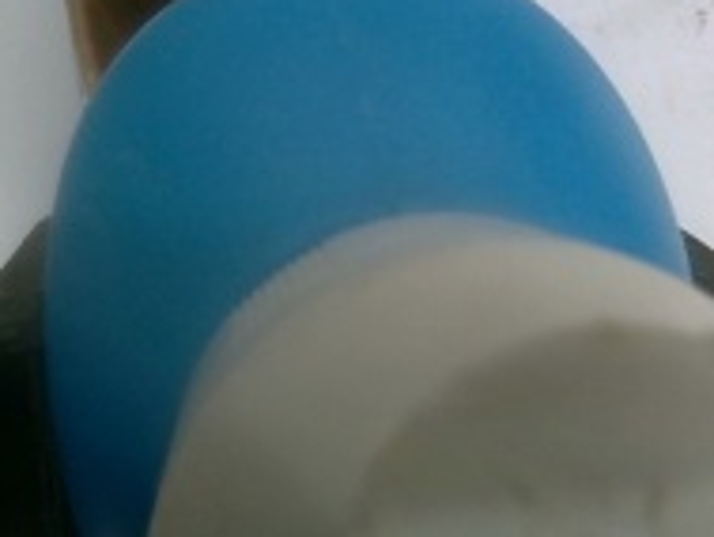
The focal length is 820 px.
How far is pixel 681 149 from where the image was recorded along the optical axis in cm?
40.2

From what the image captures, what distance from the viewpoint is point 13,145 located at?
37.2 centimetres

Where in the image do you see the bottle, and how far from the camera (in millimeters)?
[360,187], 78 millimeters

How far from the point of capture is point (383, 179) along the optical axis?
79 millimetres

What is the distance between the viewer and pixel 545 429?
6.0 centimetres

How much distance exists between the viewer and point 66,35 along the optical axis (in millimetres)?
368
